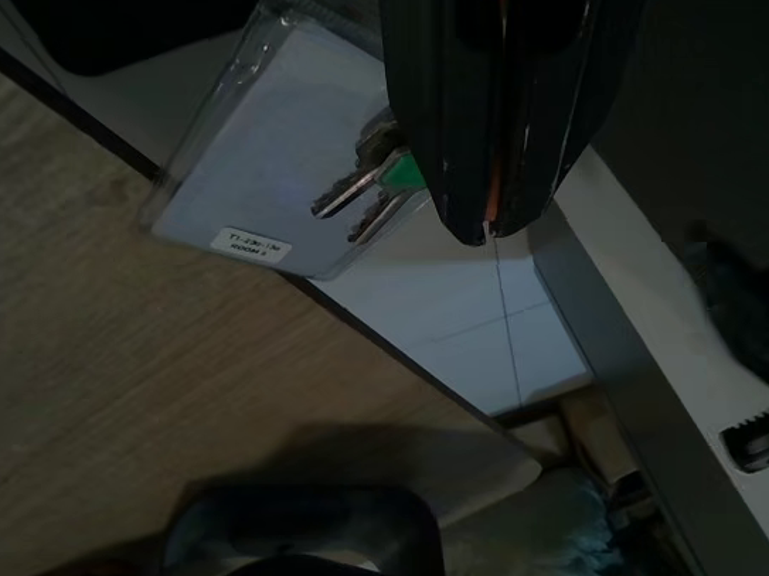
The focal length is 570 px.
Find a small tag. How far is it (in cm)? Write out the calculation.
Pixel: (241, 244)
Edges: (216, 237), (285, 256)
Size in pixels = sqrt((285 - 216)^2 + (256 - 237)^2) = 72 px
Actual size: about 2.1 cm
Distance = focal length * actual size / size in pixels = 570 * 2.1 / 72 = 16.6 cm
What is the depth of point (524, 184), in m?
0.085
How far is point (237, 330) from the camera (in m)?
0.205
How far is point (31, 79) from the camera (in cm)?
13.4
